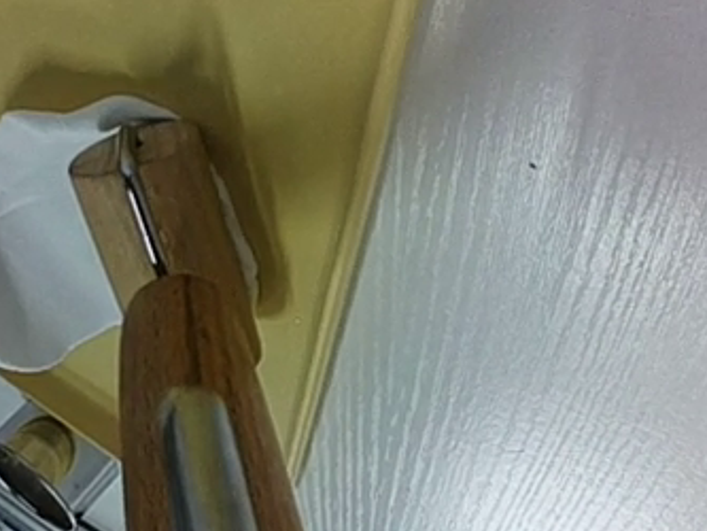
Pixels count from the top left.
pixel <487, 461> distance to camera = 18 cm
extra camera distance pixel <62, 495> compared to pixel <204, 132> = 13 cm
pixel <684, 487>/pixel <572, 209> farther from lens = pixel <684, 487>
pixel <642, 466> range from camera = 16 cm
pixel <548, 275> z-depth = 14 cm
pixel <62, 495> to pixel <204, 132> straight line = 20 cm
